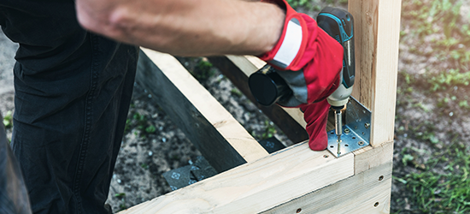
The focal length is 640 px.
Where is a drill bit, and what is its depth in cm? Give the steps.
Position in the image: (338, 128)
Edges: (337, 109), (338, 155)
Size in pixels = sqrt((338 - 337)**2 + (155 - 109)**2) = 46 px
Physical size ~ 6.5 cm
Distance = focal length * physical size / size in pixels = 640 * 6.5 / 46 = 90.4 cm
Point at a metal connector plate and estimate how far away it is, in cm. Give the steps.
Position in the image: (352, 130)
Edges: (337, 157), (363, 105)
Size in pixels = sqrt((363 - 337)**2 + (157 - 105)**2) = 58 px
Physical size ~ 8.5 cm
Distance = focal length * physical size / size in pixels = 640 * 8.5 / 58 = 93.8 cm
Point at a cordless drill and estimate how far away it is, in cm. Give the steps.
Position in the image: (341, 96)
Edges: (262, 104), (353, 34)
Size in pixels = sqrt((353 - 262)**2 + (104 - 34)**2) = 115 px
Physical size ~ 14.9 cm
Distance = focal length * physical size / size in pixels = 640 * 14.9 / 115 = 82.9 cm
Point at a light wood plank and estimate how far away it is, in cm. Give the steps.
Position in the image: (196, 111)
Edges: (142, 50), (246, 161)
Size in pixels = sqrt((246 - 142)**2 + (161 - 50)**2) = 152 px
Physical size ~ 28.8 cm
Distance = focal length * physical size / size in pixels = 640 * 28.8 / 152 = 121.3 cm
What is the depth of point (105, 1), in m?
0.640
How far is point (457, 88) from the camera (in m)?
1.504
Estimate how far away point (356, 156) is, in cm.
92.4
